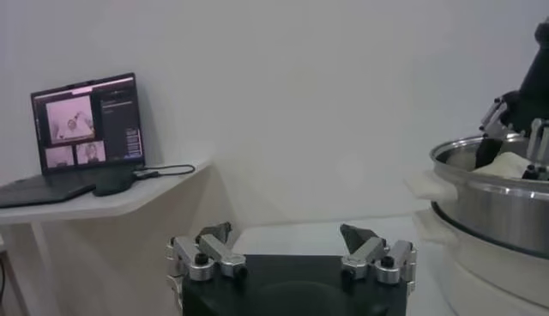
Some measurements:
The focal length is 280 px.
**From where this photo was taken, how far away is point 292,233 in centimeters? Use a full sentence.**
In camera coordinates, point 292,233 has a depth of 70 cm.

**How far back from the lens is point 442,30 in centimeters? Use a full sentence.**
The camera sees point 442,30 at a depth of 62 cm.

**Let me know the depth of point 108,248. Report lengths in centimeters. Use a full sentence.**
Measured from the camera, point 108,248 is 90 cm away.

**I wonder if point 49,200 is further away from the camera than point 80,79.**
No

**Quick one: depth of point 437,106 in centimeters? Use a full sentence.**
Point 437,106 lies at roughly 65 cm from the camera.

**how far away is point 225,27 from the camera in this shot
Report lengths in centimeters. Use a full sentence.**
Relative to the camera, point 225,27 sits at a depth of 70 cm.

